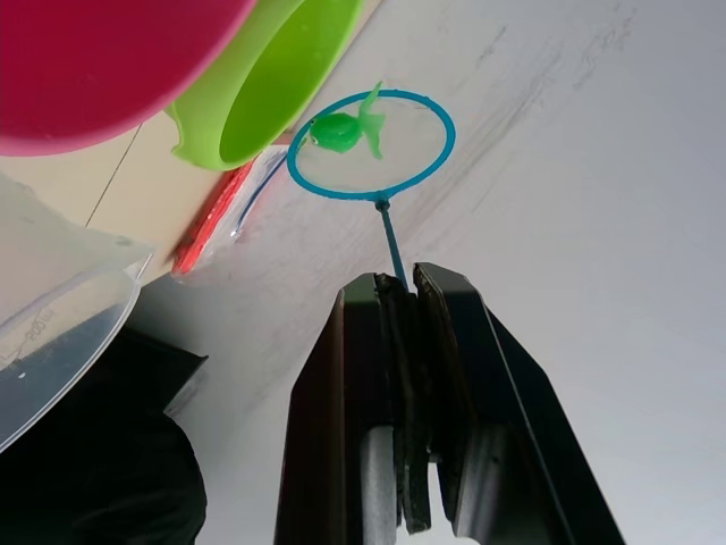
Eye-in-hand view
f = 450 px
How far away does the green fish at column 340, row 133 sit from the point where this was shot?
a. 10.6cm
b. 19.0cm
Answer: b
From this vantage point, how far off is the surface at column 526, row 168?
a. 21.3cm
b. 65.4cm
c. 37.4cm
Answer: b
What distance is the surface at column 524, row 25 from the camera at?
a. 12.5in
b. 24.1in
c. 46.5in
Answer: b
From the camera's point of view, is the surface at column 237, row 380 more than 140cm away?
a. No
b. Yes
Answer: a
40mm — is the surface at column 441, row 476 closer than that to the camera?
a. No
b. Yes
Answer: a
